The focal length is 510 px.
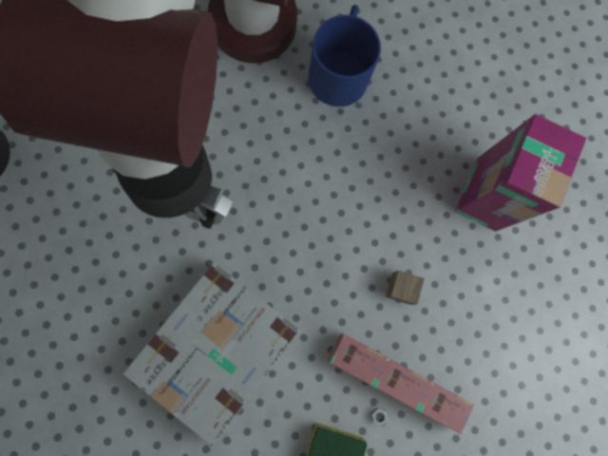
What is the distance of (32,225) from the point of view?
0.690 m

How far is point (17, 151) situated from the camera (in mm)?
706

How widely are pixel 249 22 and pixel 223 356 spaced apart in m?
0.441

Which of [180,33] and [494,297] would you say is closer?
[180,33]

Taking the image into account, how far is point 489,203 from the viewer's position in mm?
640

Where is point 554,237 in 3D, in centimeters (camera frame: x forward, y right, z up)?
(73.0, 35.9, -1.4)

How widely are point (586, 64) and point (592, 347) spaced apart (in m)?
0.423

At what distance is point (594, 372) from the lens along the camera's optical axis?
0.702m

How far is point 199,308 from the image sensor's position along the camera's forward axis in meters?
0.641

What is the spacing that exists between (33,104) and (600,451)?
2.537ft

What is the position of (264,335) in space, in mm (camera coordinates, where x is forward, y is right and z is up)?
(640, -50, -135)

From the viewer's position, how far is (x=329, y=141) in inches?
28.92

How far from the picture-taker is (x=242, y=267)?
27.46 inches

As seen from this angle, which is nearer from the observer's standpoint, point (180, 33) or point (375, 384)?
point (180, 33)

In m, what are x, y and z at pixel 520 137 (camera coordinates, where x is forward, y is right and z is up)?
(0.592, 0.251, 0.105)

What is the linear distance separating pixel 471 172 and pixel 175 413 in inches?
20.30

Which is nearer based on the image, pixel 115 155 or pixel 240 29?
pixel 115 155

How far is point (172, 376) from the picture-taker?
2.053ft

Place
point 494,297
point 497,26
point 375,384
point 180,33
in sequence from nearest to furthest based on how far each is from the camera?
1. point 180,33
2. point 375,384
3. point 494,297
4. point 497,26

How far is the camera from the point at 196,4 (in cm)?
75.8

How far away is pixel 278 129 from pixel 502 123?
33.0 centimetres

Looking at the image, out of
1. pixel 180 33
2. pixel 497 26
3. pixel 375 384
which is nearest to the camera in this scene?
pixel 180 33

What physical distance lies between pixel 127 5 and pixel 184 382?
1.534ft
